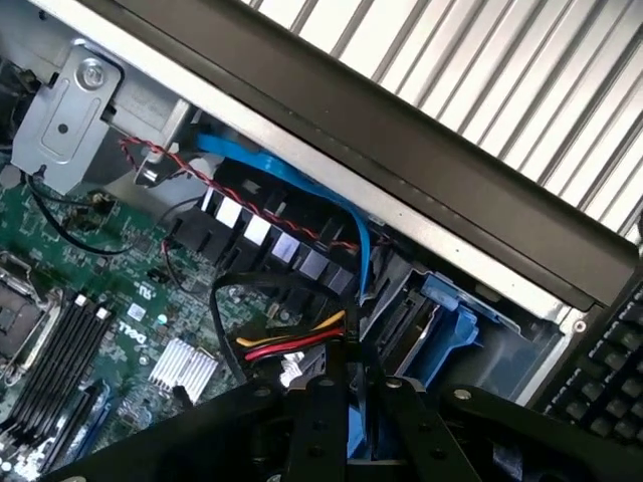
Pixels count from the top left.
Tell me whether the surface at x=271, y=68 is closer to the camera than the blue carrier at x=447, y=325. yep
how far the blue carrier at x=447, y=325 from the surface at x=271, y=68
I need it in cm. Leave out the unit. 16.0
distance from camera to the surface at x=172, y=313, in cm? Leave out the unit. 33.6
